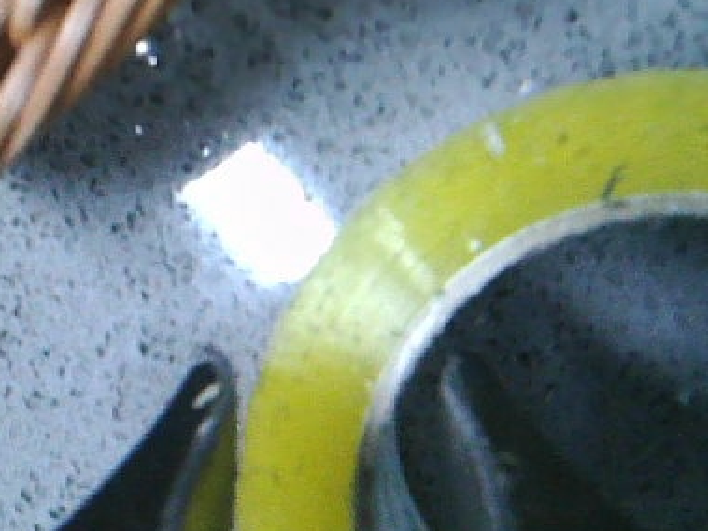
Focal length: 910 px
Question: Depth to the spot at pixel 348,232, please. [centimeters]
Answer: It's about 11 centimeters away.

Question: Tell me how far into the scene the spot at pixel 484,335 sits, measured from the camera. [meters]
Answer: 0.16 meters or so.

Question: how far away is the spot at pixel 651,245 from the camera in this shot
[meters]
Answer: 0.16 meters.

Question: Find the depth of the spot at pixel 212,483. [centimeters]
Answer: Roughly 9 centimeters from the viewpoint.

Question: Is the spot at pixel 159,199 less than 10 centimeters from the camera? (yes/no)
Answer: No

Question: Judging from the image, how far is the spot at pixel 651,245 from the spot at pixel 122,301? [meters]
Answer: Looks like 0.10 meters.

